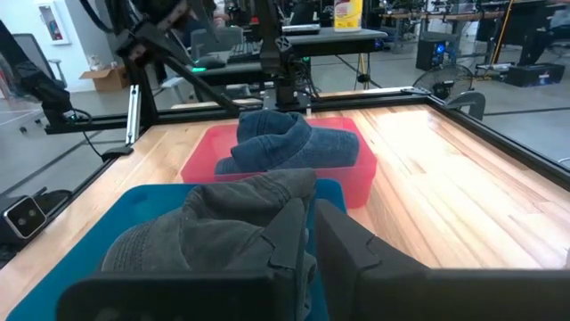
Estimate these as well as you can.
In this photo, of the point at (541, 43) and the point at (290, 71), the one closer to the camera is the point at (290, 71).
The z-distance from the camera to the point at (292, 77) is 0.720 meters.
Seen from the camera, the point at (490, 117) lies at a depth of 2.558 meters.
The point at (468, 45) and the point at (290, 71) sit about 3.957 meters from each other.
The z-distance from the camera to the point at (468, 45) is 3.633 meters.
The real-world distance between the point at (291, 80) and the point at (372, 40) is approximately 0.496 meters.
